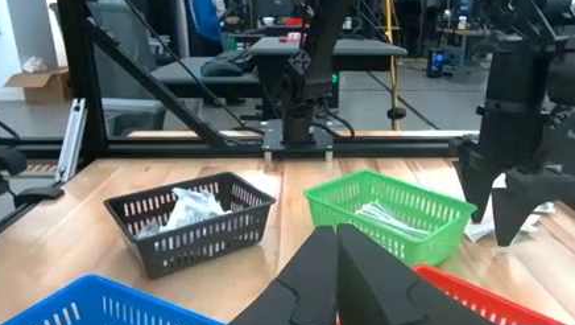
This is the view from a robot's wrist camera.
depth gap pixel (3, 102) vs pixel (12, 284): 363 cm
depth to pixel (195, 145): 79 cm
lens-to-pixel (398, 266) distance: 8 cm
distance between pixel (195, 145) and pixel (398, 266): 74 cm
